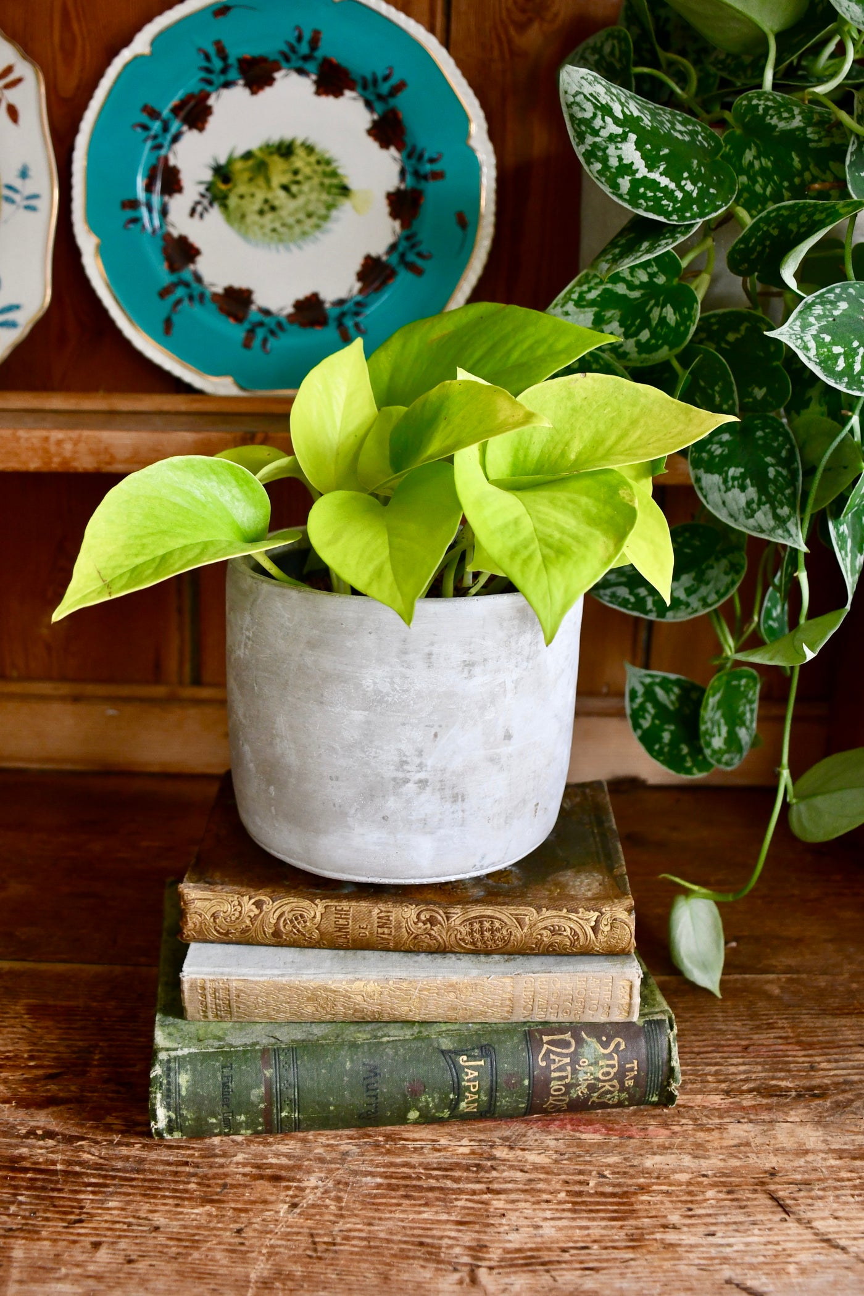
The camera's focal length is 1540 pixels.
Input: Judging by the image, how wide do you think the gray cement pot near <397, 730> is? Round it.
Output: About 14 centimeters
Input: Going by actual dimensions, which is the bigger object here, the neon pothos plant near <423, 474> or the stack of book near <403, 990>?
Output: The neon pothos plant
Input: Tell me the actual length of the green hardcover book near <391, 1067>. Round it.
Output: About 21 centimeters
